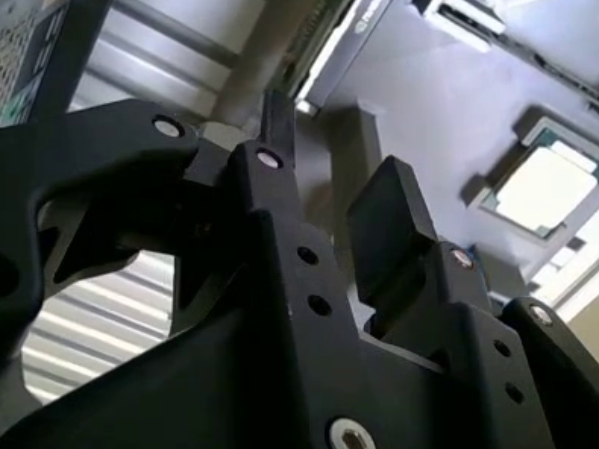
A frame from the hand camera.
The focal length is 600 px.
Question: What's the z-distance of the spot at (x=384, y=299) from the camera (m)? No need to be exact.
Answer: Roughly 0.12 m

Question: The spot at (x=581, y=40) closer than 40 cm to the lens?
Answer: Yes

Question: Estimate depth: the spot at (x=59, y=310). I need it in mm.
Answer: Roughly 398 mm

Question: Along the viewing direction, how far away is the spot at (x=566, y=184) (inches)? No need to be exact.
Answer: Roughly 12 in

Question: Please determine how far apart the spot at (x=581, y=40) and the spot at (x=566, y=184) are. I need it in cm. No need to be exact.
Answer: Roughly 7 cm

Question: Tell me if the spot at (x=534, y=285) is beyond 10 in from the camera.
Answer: Yes

